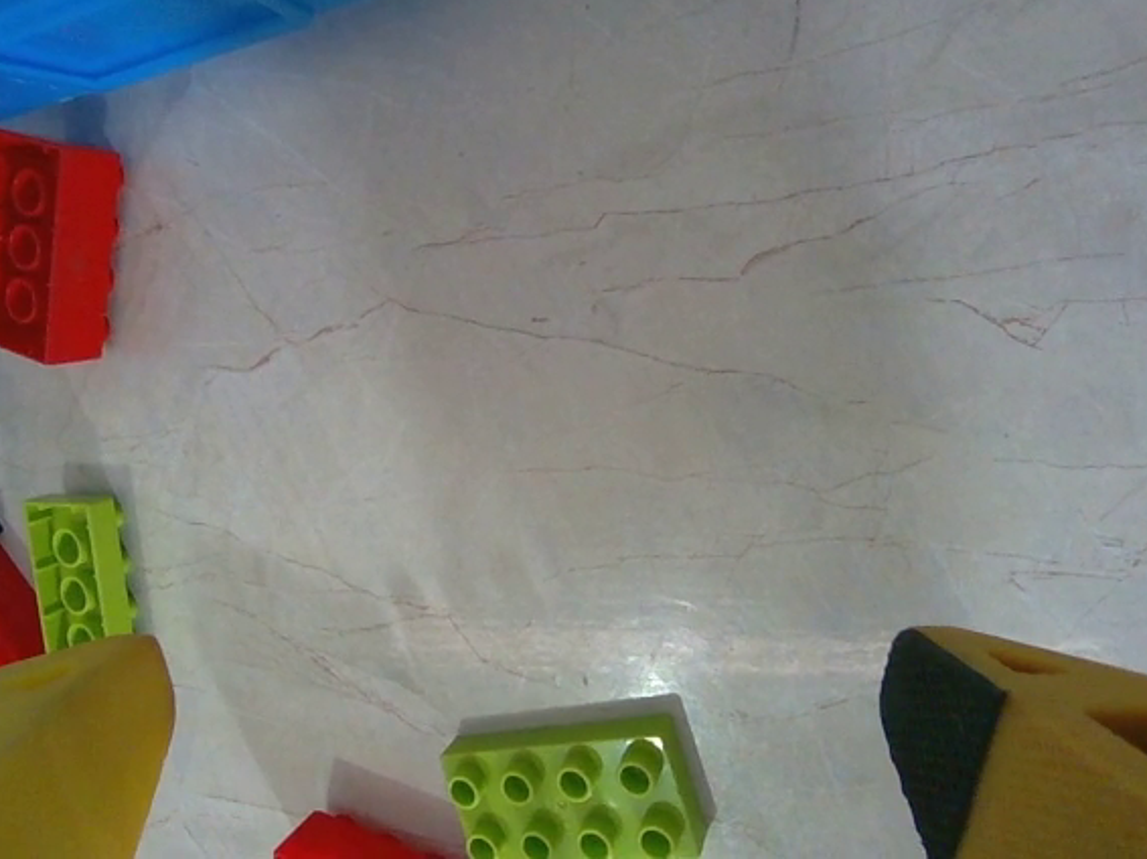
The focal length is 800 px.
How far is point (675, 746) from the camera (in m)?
0.19
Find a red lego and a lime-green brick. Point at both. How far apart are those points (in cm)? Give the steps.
Red lego: pixel (49, 191), depth ≈ 22.7 cm
Lime-green brick: pixel (602, 789), depth ≈ 19.5 cm
Difference across the image ≈ 21.9 cm
Depth difference = 22.7 - 19.5 = 3.2 cm
Total distance = √(difference across the image² + depth difference²) = √(21.9² + 3.2²) = 22.1 cm
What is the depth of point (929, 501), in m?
0.17
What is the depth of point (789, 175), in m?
0.17
